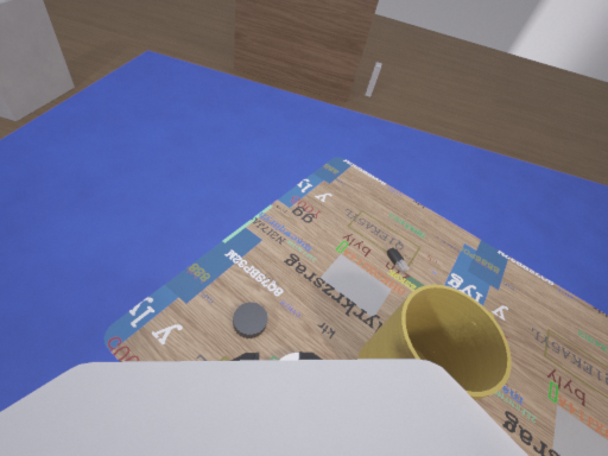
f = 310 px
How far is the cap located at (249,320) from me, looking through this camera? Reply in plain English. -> The camera sees the cap located at (249,320) at a depth of 32.7 cm.
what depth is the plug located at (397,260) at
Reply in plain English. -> As far as I can tell, the plug located at (397,260) is 41.9 cm from the camera.
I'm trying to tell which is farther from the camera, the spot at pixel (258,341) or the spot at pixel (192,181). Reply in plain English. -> Measured from the camera, the farther of the spot at pixel (258,341) and the spot at pixel (192,181) is the spot at pixel (192,181).
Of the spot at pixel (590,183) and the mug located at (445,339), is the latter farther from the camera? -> Nope
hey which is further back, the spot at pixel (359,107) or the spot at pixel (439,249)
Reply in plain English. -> Of the spot at pixel (359,107) and the spot at pixel (439,249), the one sitting further away is the spot at pixel (359,107).
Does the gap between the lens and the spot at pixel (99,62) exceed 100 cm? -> Yep
